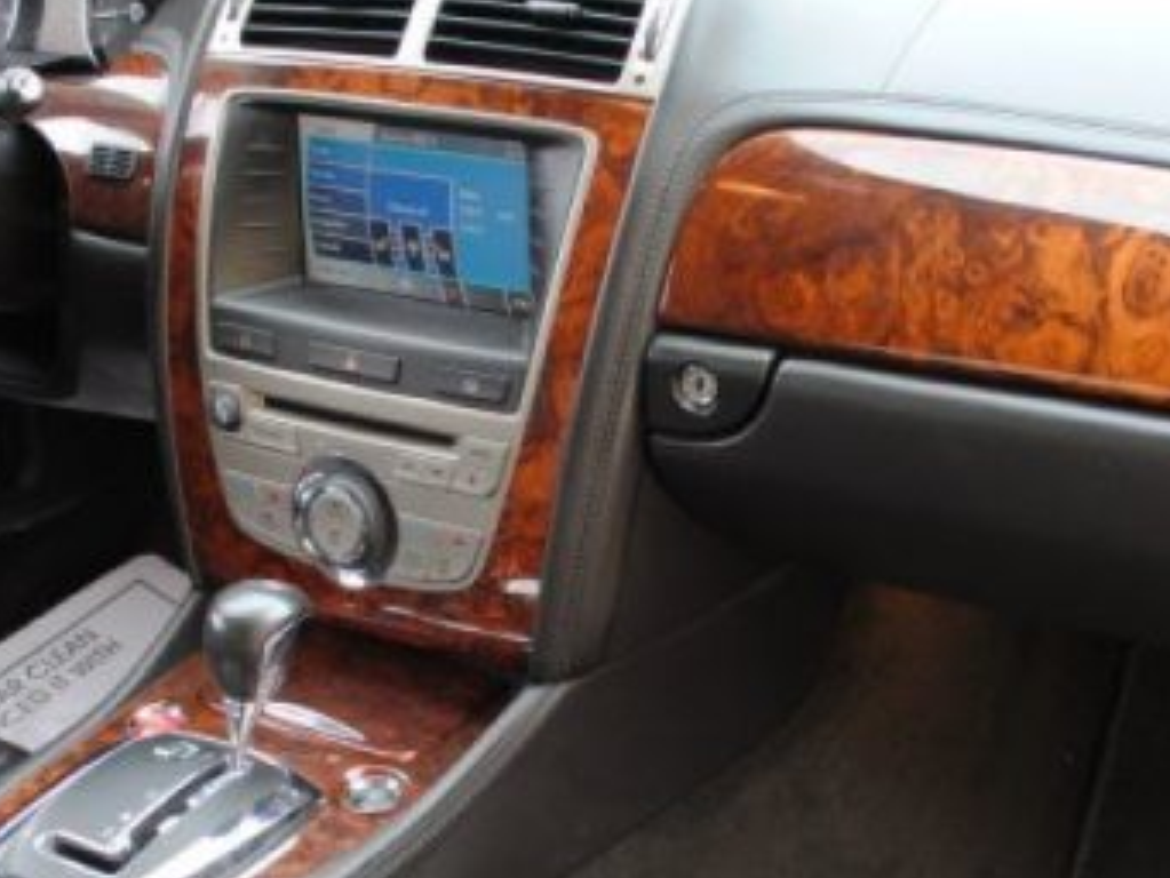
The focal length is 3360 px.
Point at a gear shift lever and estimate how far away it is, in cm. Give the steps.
Position in the image: (252, 653)
Edge pixels: (235, 763), (262, 581)
Apparent size = √((262 - 235)² + (763 - 581)²) = 184 px
True size ≈ 9.4 cm
Distance = focal length · true size / apparent size = 3360 · 9.4 / 184 = 171.7 cm
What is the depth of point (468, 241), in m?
1.800
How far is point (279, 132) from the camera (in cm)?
187.0
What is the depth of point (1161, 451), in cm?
165.8
